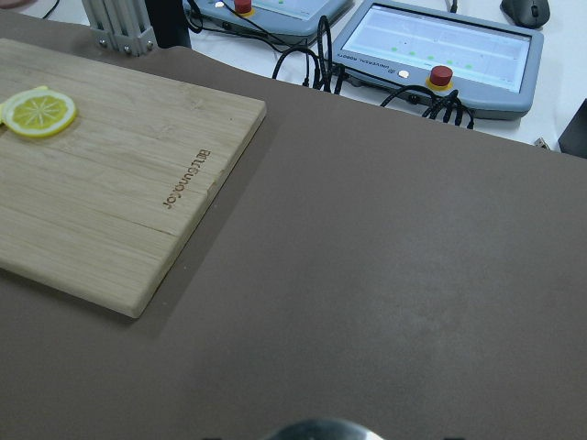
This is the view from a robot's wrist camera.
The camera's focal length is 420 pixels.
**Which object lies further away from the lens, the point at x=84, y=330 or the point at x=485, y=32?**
point at x=485, y=32

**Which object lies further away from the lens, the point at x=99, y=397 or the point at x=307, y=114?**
point at x=307, y=114

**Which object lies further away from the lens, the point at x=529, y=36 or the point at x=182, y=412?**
point at x=529, y=36

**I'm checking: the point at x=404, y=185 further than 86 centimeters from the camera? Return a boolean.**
false

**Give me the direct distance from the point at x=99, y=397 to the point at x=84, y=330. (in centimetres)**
4.9

